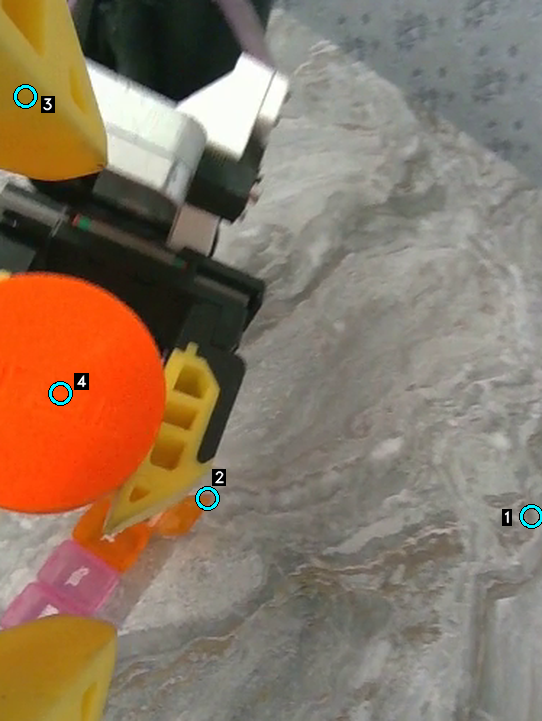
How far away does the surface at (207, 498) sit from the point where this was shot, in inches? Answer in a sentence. The depth is 13.1 inches.
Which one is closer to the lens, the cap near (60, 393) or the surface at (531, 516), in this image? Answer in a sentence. The cap near (60, 393) is closer.
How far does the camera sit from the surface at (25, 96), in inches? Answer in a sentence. The camera is 2.9 inches from the surface at (25, 96).
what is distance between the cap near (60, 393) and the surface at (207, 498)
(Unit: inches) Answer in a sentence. I get 8.9 inches.
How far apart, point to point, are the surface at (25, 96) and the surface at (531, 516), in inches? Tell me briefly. Close to 18.8 inches.
